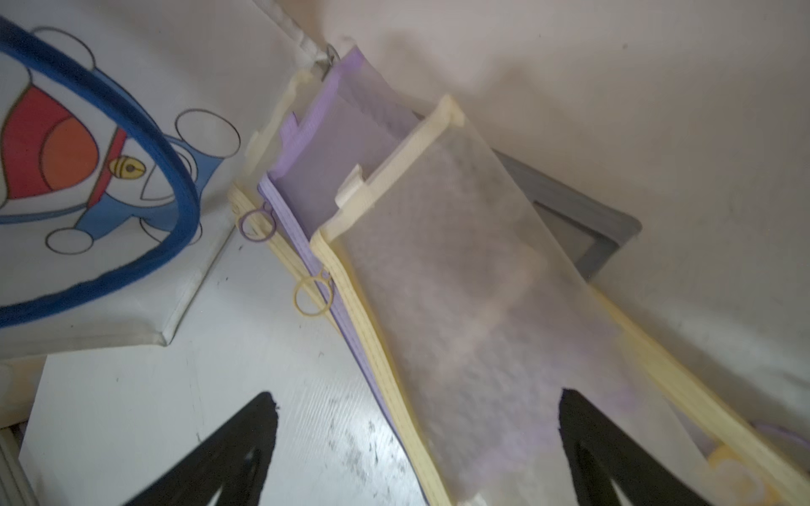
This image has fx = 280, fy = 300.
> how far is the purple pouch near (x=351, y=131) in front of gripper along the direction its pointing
Something like 132 millimetres.
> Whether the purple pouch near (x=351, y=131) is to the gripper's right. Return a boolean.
false
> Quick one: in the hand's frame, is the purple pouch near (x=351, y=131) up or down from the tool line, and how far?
You'd move 69 millimetres up.
